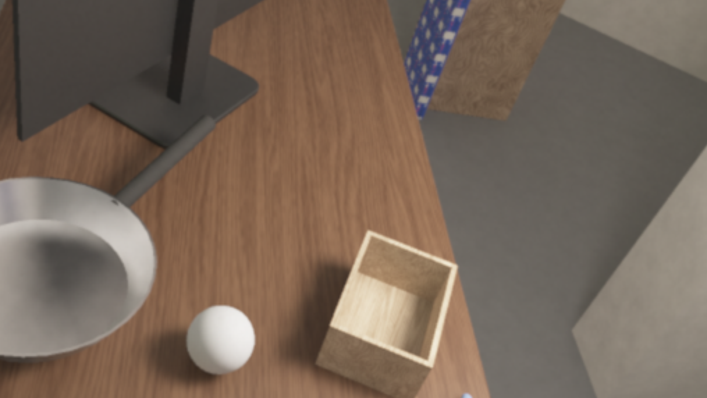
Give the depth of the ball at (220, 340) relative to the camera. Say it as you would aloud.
seventy-three centimetres
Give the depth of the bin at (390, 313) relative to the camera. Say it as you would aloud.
eighty-nine centimetres
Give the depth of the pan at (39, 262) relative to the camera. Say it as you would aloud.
eighty-one centimetres
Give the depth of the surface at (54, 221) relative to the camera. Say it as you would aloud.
eighty-six centimetres
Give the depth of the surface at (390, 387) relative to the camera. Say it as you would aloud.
eighty-one centimetres
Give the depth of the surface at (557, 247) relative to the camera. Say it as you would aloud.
two hundred forty-eight centimetres
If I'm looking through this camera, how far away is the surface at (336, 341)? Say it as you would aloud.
seventy-nine centimetres
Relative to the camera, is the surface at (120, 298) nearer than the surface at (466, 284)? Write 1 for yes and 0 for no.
1
